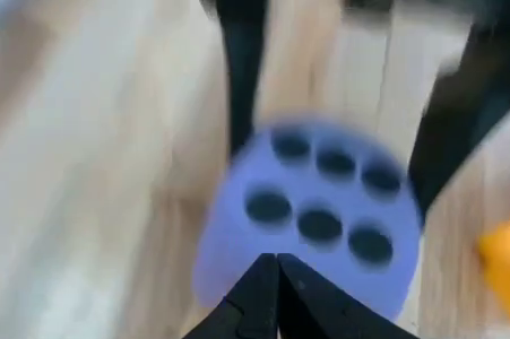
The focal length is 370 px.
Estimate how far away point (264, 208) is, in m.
0.13
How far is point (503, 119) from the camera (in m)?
0.13
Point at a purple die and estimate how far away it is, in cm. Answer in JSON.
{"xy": [316, 199], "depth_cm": 13.2}
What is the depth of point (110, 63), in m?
0.23
